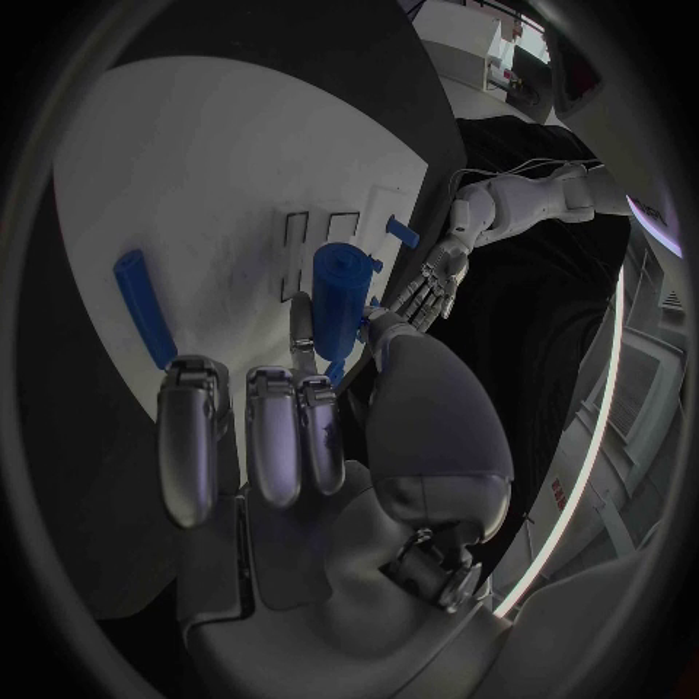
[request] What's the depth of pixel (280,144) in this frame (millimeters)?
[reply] 85 mm.
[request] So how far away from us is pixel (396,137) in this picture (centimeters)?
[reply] 15.9 cm.
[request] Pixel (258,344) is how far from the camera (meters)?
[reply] 0.161 m.
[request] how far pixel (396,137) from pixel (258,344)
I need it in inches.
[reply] 8.7 in.
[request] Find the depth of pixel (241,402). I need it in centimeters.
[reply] 16.2 cm.
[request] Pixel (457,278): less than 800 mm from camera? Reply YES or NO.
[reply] YES.
